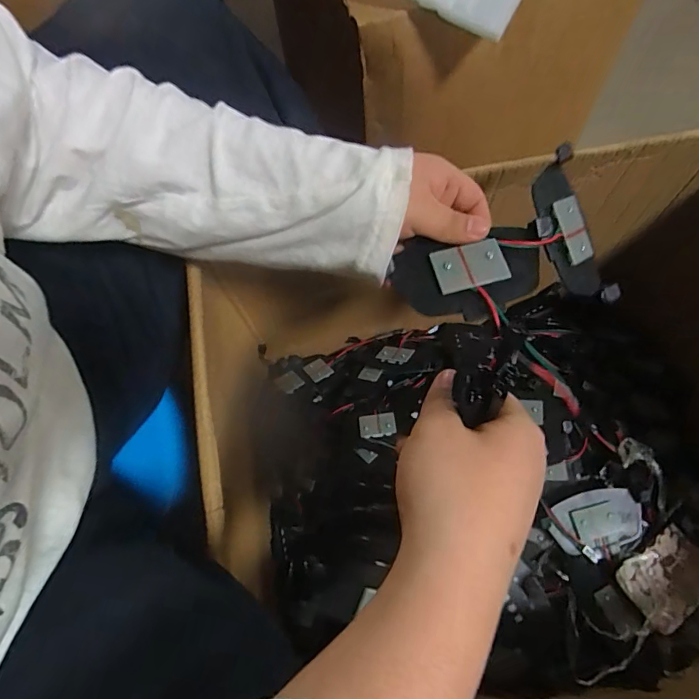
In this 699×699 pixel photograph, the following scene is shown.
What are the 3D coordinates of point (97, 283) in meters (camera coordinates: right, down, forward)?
(-0.201, -0.052, 0.374)

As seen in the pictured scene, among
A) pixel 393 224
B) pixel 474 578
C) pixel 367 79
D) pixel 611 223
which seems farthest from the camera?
pixel 367 79

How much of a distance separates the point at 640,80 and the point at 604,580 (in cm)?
105.8

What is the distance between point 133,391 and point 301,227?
23.7 cm

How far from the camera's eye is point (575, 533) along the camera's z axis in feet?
1.525

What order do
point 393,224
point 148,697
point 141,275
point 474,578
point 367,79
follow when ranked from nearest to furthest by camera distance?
point 474,578
point 148,697
point 393,224
point 141,275
point 367,79

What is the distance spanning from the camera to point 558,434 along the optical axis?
51.7 cm

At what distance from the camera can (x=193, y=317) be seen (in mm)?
375

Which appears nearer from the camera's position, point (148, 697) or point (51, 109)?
point (148, 697)

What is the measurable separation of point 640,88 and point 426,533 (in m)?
1.210

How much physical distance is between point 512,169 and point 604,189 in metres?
0.116

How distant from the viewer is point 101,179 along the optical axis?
27.9 cm

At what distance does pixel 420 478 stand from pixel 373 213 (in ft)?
0.546

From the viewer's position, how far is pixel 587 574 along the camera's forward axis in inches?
17.59

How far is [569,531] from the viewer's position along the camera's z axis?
467 mm

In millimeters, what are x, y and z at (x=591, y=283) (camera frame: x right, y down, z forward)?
(179, -48, 331)

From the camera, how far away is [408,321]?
667 mm

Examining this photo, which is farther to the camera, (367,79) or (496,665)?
(367,79)

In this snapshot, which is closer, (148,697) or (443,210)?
(148,697)

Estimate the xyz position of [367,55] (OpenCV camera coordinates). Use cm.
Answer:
(2.2, -33.5, 53.6)

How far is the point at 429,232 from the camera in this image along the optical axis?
0.970 feet

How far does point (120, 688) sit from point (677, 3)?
4.355 feet

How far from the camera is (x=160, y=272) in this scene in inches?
15.42
